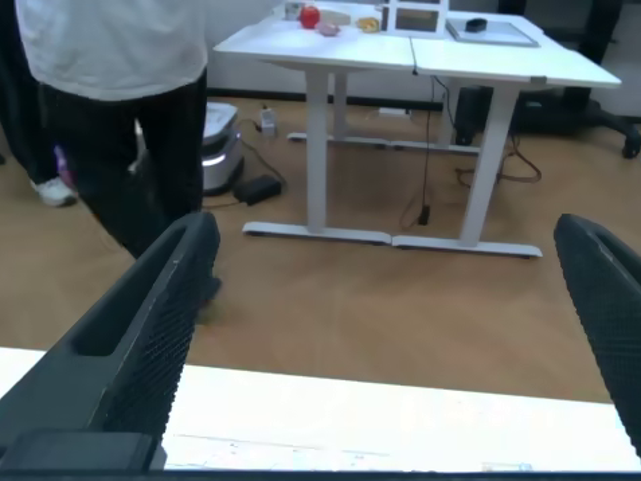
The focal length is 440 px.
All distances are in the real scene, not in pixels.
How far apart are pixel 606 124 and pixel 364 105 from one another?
5.078 feet

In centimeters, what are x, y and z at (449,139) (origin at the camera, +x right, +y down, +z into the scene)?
(73.2, -57.3, 241.9)

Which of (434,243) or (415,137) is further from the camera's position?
(415,137)

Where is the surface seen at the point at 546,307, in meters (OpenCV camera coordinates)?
(0.782, 0.230, 1.445)

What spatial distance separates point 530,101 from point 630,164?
695 mm

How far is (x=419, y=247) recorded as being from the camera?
5.577 ft

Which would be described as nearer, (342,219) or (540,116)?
(342,219)

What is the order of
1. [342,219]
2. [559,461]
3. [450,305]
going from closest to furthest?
[559,461]
[450,305]
[342,219]

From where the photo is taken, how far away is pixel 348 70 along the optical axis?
1317 millimetres

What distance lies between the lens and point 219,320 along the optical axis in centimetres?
139.9

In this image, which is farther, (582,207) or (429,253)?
(582,207)

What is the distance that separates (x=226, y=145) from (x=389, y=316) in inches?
44.26

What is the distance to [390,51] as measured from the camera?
1.355 meters

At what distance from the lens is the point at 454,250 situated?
1.691 m

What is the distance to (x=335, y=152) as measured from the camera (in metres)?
2.419

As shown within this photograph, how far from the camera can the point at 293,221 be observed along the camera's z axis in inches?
73.24

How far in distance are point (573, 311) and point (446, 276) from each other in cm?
44.2

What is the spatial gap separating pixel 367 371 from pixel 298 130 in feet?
5.859

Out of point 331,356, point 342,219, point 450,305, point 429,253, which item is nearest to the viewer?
point 331,356

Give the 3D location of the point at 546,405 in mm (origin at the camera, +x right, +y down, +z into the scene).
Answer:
(190, 139, 350)

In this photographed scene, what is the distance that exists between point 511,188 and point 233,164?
4.481ft

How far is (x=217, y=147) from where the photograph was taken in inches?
77.87

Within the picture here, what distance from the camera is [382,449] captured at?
326mm
